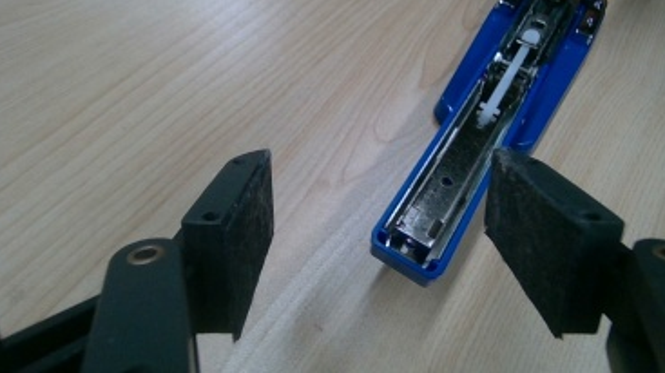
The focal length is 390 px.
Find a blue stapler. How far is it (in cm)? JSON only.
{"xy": [530, 49], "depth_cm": 18.0}
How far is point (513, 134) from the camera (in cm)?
16.5
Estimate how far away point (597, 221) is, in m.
0.07
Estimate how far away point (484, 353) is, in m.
0.14
